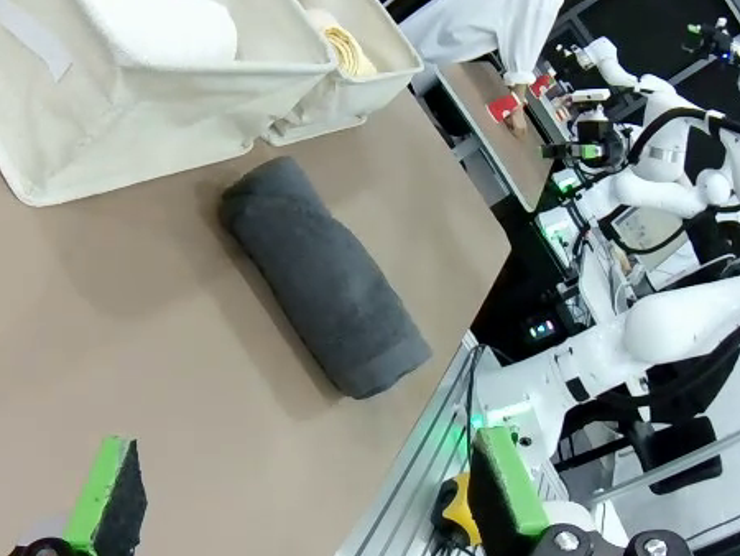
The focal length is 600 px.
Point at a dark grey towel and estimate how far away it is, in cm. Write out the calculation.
Location: (337, 298)
Edges: (250, 171), (394, 382)
Apparent size = √((394 - 250)² + (382 - 171)²) = 255 px
Physical size ≈ 20.5 cm
Depth = focal length × physical size / apparent size = 600 × 20.5 / 255 = 48.2 cm
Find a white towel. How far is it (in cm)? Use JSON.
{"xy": [158, 30], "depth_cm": 43.9}
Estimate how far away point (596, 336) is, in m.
0.899
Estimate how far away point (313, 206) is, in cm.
48.4
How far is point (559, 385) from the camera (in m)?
0.923
